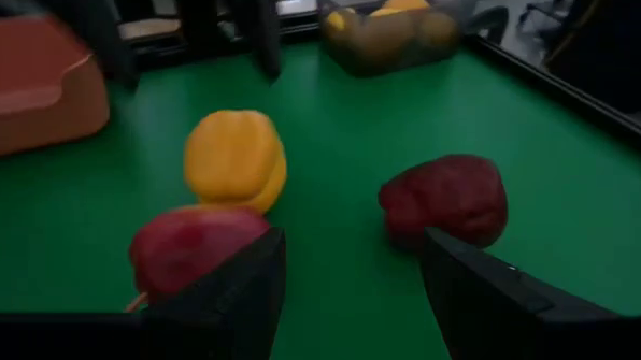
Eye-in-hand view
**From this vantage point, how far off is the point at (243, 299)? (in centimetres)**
Around 6.7cm

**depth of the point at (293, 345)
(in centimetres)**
Around 21.7cm

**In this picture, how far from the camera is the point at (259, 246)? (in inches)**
Around 3.5in

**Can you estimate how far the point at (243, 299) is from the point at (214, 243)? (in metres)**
Around 0.132m

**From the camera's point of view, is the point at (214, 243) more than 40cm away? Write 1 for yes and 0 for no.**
0

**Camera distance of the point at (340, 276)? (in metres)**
Around 0.251m

